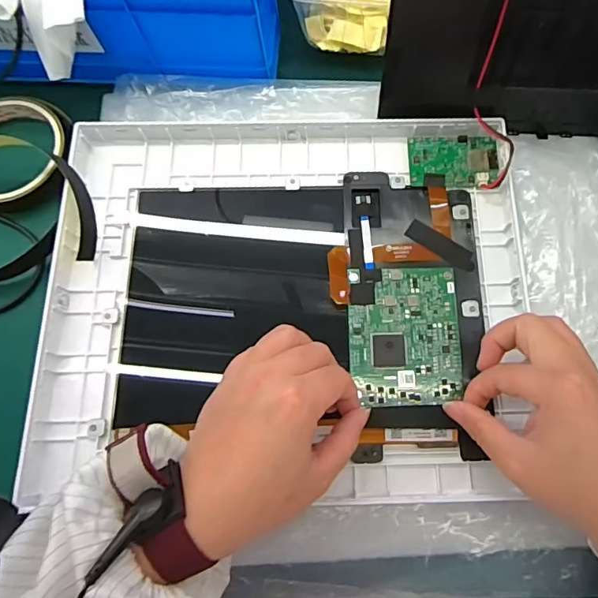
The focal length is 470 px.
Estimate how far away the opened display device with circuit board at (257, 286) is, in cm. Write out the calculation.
Endpoints: (46, 307), (524, 307)
Real size ≈ 31.5 cm
Apparent size = 524 − 46 = 478 px
Depth = focal length × real size ÷ apparent size = 470 × 31.5 ÷ 478 = 31.0 cm
